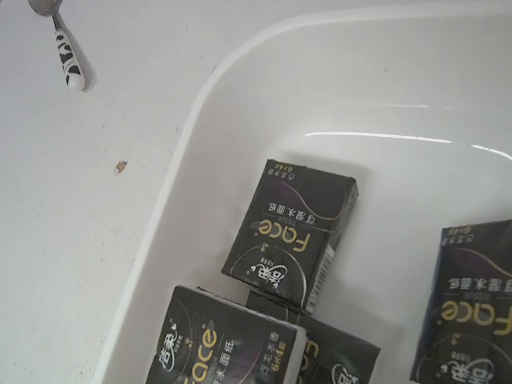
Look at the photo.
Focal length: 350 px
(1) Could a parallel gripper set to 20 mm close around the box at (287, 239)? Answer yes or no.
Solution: No
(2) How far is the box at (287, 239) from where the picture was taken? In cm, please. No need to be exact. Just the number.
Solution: 17
